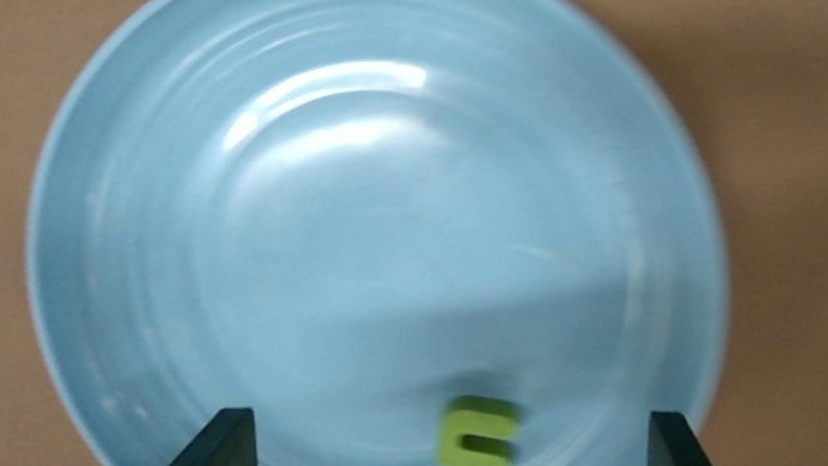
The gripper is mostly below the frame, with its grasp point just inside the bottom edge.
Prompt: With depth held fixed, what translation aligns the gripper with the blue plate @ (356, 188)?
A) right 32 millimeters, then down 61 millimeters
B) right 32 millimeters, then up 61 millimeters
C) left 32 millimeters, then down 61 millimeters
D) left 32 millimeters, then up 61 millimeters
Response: D) left 32 millimeters, then up 61 millimeters

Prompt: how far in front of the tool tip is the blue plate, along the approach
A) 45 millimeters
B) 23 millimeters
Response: A) 45 millimeters

